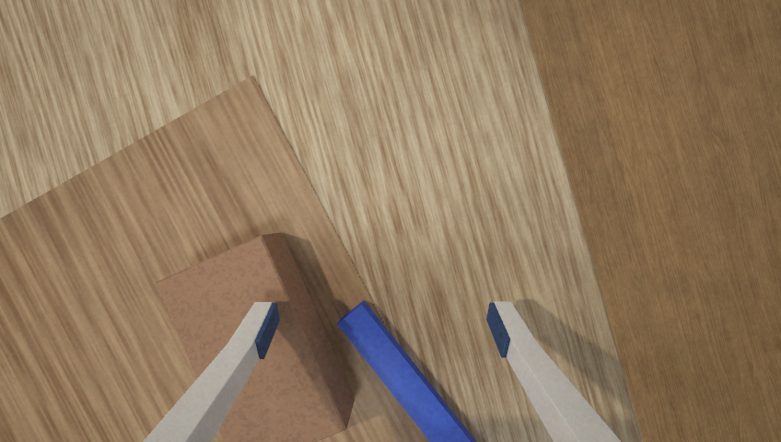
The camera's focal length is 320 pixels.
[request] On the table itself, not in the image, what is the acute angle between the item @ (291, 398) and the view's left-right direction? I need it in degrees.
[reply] 66
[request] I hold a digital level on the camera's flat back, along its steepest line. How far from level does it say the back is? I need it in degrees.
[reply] 3
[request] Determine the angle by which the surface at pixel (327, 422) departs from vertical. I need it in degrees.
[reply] 90
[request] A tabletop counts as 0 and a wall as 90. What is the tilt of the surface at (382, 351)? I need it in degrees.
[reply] 0
